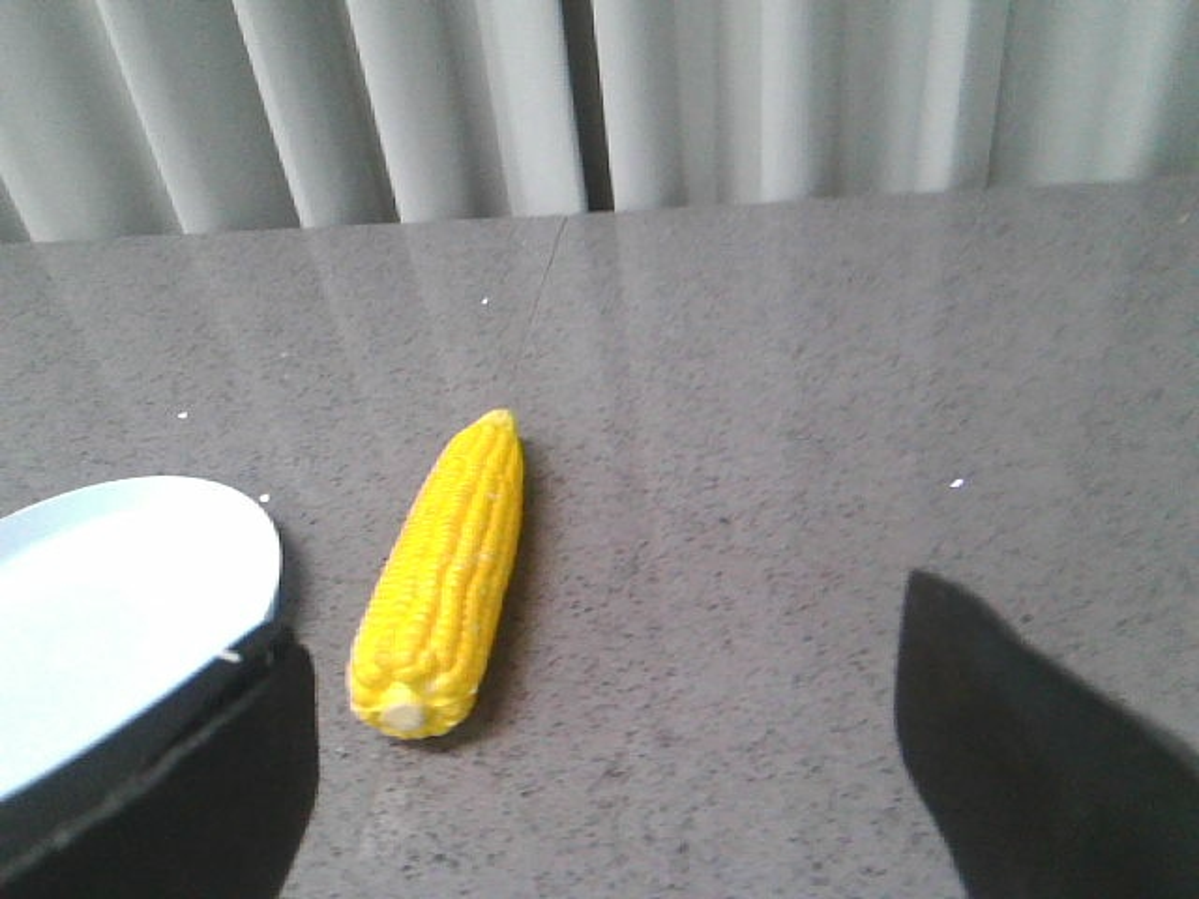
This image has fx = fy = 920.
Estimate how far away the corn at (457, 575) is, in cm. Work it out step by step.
Physical size ≈ 4.5 cm
Edge pixels: (392, 556), (505, 590)
Size in the image = sqrt((505 - 392)^2 + (590 - 556)^2) = 118 px
Distance from the camera = focal length * physical size / size in the image = 920 * 4.5 / 118 = 35.1 cm
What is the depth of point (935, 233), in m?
0.626
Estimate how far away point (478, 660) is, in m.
0.332
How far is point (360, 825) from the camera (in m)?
0.317
